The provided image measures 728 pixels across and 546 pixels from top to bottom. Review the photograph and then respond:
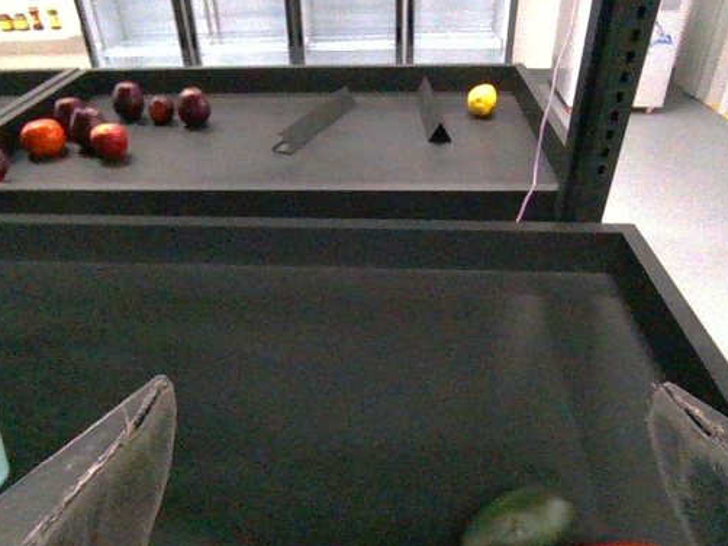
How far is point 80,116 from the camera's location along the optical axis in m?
1.238

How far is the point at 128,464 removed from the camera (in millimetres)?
81

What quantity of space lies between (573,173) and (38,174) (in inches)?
39.40

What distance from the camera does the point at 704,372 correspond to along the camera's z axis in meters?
0.582

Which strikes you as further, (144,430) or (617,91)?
(617,91)

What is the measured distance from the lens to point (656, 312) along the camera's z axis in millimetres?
688

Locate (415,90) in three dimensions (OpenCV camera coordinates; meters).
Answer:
(0.137, -0.487, 1.535)

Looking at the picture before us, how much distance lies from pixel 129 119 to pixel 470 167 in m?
0.846

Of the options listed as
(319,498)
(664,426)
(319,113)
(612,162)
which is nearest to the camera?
(664,426)

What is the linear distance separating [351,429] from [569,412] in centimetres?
23.5

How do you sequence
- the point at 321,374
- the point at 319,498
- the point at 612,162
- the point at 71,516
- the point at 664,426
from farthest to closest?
the point at 612,162, the point at 321,374, the point at 319,498, the point at 664,426, the point at 71,516

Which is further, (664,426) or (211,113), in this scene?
(211,113)

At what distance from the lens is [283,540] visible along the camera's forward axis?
501 mm

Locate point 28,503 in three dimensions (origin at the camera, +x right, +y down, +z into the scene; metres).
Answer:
(-0.040, 0.028, 0.069)

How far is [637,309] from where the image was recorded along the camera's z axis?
739mm

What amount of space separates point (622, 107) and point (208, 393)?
0.618 meters

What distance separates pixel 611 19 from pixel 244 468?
0.656m

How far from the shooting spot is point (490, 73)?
4.944ft

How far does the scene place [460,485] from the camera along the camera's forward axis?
54.3cm

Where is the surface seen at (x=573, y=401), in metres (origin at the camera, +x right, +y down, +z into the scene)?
(0.231, 0.142, 0.635)

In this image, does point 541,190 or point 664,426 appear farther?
point 541,190

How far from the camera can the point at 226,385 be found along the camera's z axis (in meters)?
0.657

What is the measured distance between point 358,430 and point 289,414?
0.078 m
